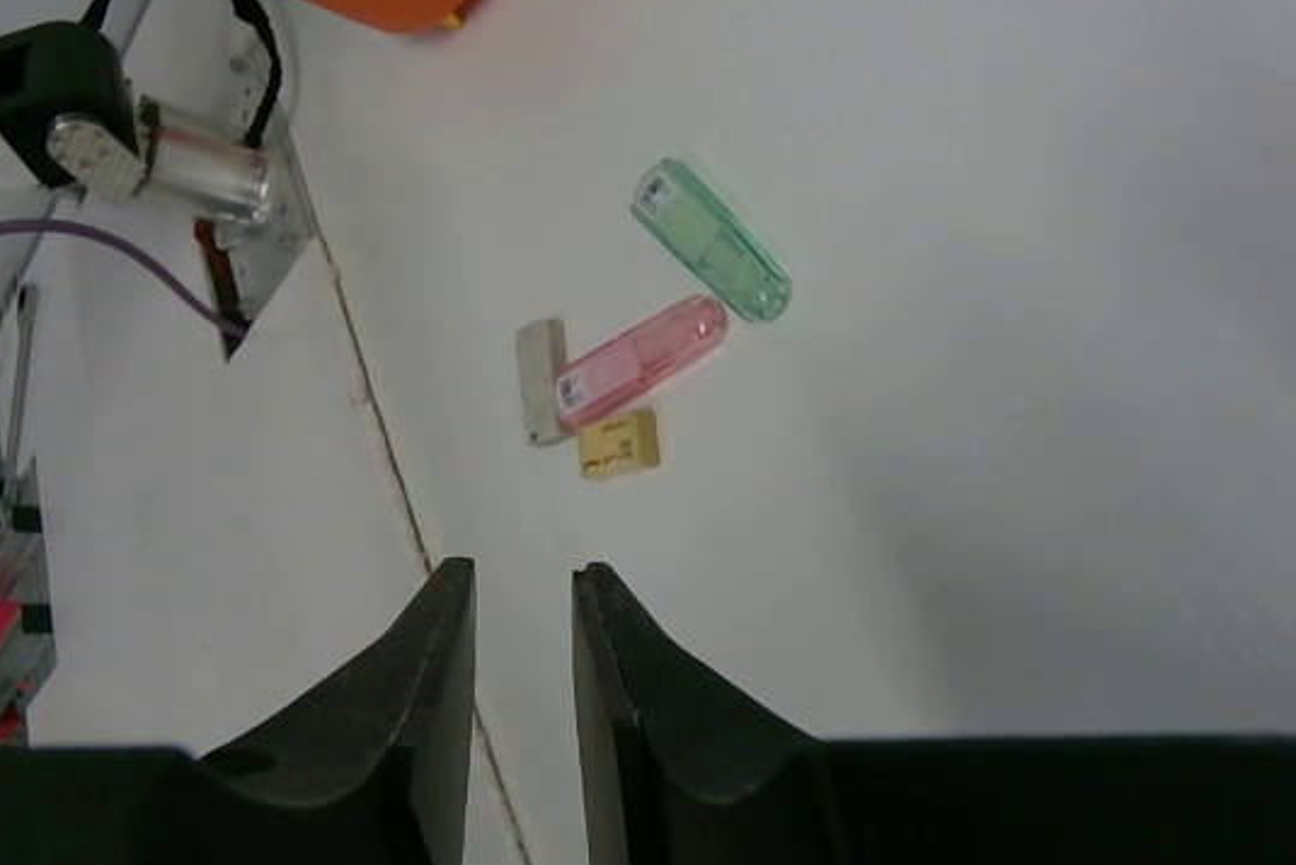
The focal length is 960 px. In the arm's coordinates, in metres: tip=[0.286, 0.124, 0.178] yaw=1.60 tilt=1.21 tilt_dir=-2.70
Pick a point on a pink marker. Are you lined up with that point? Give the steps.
Pink marker: at (609, 376)
Where the gripper would land if it went straight down: (1010, 595)
Gap right in the image ≈ -0.145 m
Gap up in the image ≈ 0.091 m
Image right, in the arm's axes = (cos(yaw), sin(yaw)) = (cos(1.60), sin(1.60)) = (-0.029, 1.000)
Image up, in the arm's axes = (-sin(yaw), cos(yaw)) = (-1.000, -0.029)
Move = gap right · image right + gap up · image up = -0.145 · (-0.029, 1.000) + 0.091 · (-1.000, -0.029) = (-0.087, -0.148) m
Goal = tip + move = (0.286, 0.124) + (-0.087, -0.148) = (0.199, -0.024) m
Distance to move = √((-0.087)² + (-0.148)²) = 0.172 m
Lined up (within 0.02 m)? 0.172 ≥ 0.02, so no
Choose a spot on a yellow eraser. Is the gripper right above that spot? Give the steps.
Yellow eraser: at (621, 447)
Where the gripper would land if it went straight down: (1010, 595)
Gap right in the image ≈ -0.142 m
Gap up in the image ≈ 0.062 m
Image right, in the arm's axes = (cos(yaw), sin(yaw)) = (cos(1.60), sin(1.60)) = (-0.029, 1.000)
Image up, in the arm's axes = (-sin(yaw), cos(yaw)) = (-1.000, -0.029)
Move = gap right · image right + gap up · image up = -0.142 · (-0.029, 1.000) + 0.062 · (-1.000, -0.029) = (-0.058, -0.144) m
Goal = tip + move = (0.286, 0.124) + (-0.058, -0.144) = (0.228, -0.020) m
Distance to move = √((-0.058)² + (-0.144)²) = 0.155 m
Lined up (within 0.02 m)? 0.155 ≥ 0.02, so no
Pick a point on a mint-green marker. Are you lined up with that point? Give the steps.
Mint-green marker: at (679, 207)
Where the gripper would land if it went straight down: (1010, 595)
Gap right in the image ≈ -0.106 m
Gap up in the image ≈ 0.152 m
Image right, in the arm's axes = (cos(yaw), sin(yaw)) = (cos(1.60), sin(1.60)) = (-0.029, 1.000)
Image up, in the arm's axes = (-sin(yaw), cos(yaw)) = (-1.000, -0.029)
Move = gap right · image right + gap up · image up = -0.106 · (-0.029, 1.000) + 0.152 · (-1.000, -0.029) = (-0.149, -0.110) m
Goal = tip + move = (0.286, 0.124) + (-0.149, -0.110) = (0.137, 0.014) m
Distance to move = √((-0.149)² + (-0.110)²) = 0.185 m
Lined up (within 0.02 m)? 0.185 ≥ 0.02, so no
